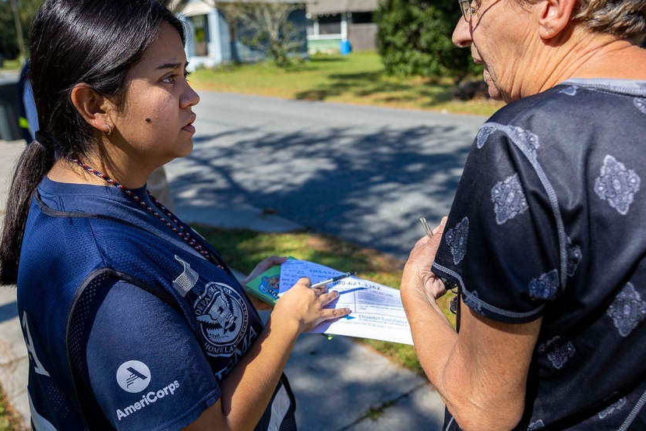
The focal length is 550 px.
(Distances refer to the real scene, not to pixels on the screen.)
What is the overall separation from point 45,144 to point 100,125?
0.71ft

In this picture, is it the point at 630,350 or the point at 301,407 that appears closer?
the point at 630,350

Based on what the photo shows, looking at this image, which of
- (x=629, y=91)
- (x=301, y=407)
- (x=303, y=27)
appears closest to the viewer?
(x=629, y=91)

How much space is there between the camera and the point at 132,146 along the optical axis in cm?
143

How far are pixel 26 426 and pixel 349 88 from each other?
56.2ft

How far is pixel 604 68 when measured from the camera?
3.43 ft

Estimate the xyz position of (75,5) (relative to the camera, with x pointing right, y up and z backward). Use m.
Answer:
(-0.59, 0.50, -1.31)

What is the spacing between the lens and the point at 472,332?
1040mm

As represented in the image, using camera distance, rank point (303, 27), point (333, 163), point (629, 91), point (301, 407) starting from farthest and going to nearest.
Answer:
point (303, 27)
point (333, 163)
point (301, 407)
point (629, 91)

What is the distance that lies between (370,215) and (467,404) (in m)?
4.99

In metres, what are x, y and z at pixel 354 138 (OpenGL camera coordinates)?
(0.59, 1.46, -10.47)

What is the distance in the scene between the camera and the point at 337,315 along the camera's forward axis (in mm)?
1635

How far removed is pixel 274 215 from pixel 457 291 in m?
5.19

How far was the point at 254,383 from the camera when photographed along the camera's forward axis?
54.1 inches

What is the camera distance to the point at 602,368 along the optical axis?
3.34 feet

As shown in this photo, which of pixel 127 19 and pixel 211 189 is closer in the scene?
pixel 127 19

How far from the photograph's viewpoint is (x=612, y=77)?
1.01 m

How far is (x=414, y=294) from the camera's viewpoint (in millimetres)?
1380

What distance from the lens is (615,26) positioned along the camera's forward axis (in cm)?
107

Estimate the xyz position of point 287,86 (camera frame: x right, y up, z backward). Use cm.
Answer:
(-139, 502, -2136)

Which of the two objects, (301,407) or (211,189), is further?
(211,189)

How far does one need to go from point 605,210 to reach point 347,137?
32.2 feet

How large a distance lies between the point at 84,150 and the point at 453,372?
1.05 metres
